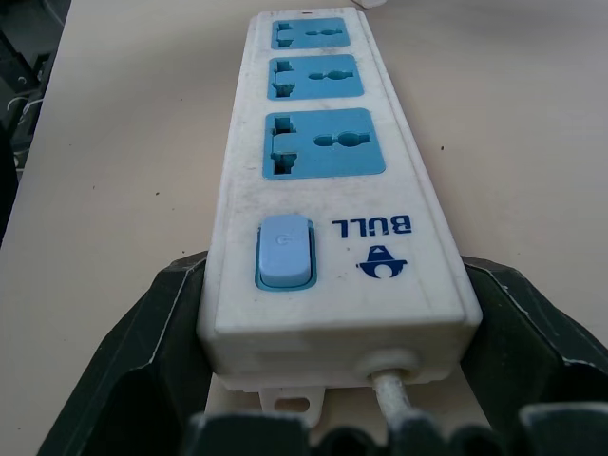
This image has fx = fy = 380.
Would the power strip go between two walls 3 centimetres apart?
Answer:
No
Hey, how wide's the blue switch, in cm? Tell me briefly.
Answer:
1.1 centimetres wide.
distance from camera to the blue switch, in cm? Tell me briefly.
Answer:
About 7.7 centimetres.
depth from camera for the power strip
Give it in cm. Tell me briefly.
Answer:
7.4 centimetres or so.
